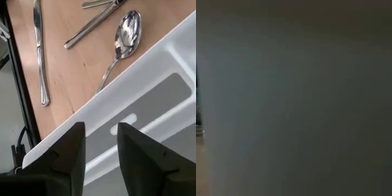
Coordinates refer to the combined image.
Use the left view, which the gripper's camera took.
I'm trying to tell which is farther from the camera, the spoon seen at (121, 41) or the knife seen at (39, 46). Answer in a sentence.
Checking the spoon seen at (121, 41) against the knife seen at (39, 46), the farther from the camera turns out to be the knife.
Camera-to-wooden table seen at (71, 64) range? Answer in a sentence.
The wooden table seen at (71, 64) sits 34.5 cm from the camera.
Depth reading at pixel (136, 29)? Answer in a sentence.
From the lens, pixel (136, 29) is about 26.3 cm away.
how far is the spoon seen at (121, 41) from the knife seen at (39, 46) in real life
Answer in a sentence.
The distance from the knife seen at (39, 46) to the spoon seen at (121, 41) is 18.5 cm.
